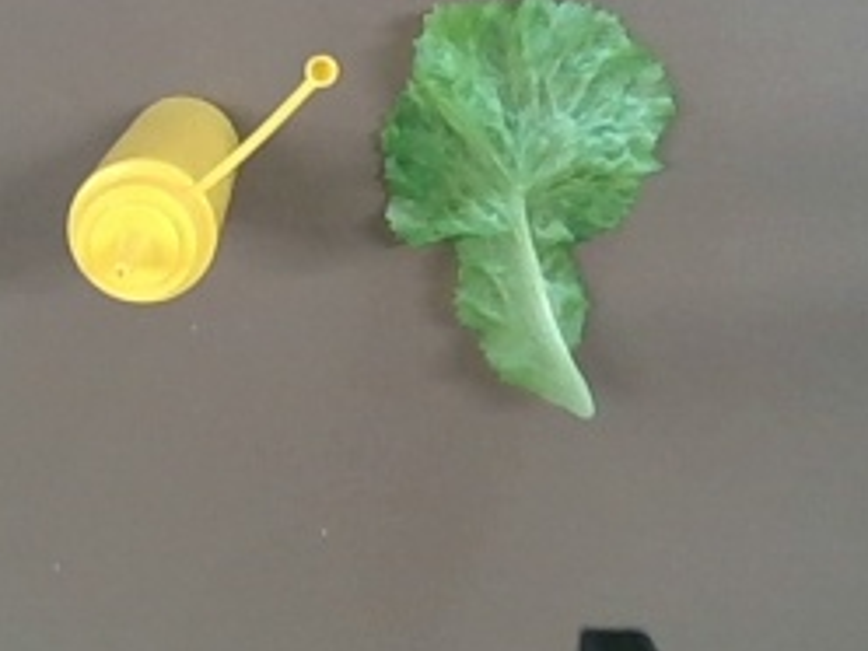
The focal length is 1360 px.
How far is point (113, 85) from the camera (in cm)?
56.4
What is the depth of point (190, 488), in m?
0.60
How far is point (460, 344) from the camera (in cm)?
58.3
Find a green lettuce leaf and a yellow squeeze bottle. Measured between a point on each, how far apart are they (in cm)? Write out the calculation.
Green lettuce leaf: at (533, 110), depth ≈ 54.6 cm
Yellow squeeze bottle: at (152, 204), depth ≈ 41.9 cm
Gap across the image ≈ 14.5 cm
Depth gap = 54.6 - 41.9 = 12.7 cm
Total distance = sqrt(gap across the image^2 + depth gap^2) = sqrt(14.5^2 + 12.7^2) = 19.3 cm
